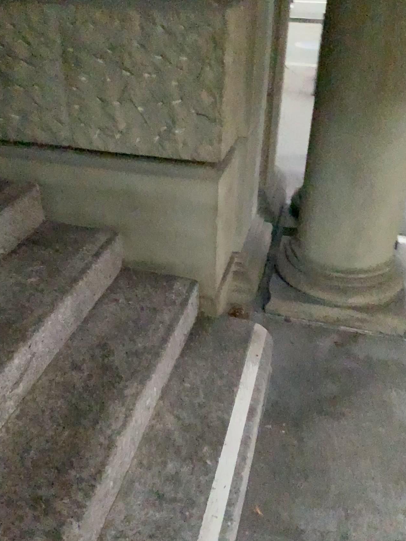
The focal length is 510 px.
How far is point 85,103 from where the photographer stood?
1669 millimetres

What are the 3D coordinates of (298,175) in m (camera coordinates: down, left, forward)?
(-0.56, -0.56, 3.02)

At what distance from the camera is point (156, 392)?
1601mm

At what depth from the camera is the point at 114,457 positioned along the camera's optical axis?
1313 mm

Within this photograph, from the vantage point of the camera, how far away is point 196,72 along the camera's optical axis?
1.54 metres

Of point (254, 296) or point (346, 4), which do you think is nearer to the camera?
point (346, 4)

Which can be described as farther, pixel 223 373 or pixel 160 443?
pixel 223 373

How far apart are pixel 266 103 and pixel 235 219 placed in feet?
2.45

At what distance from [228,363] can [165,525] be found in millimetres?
603

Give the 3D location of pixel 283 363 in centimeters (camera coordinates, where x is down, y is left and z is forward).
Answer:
(36, -31, 200)

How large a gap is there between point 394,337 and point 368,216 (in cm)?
52

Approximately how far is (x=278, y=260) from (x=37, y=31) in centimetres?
132

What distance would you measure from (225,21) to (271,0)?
87 centimetres

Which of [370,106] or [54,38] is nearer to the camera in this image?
[54,38]

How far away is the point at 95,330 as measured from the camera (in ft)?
5.44

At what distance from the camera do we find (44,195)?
1.91 meters

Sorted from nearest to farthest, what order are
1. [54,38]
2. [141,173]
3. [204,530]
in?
[204,530] < [54,38] < [141,173]

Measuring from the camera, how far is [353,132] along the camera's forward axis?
6.10 ft

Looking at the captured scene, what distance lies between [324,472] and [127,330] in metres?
0.76

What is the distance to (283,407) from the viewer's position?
1808 millimetres

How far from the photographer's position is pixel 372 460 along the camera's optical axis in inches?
63.9

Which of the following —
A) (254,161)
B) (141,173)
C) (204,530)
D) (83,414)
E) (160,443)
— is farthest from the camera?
(254,161)

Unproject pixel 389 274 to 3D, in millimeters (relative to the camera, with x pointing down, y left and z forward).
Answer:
(18, -785, 2167)
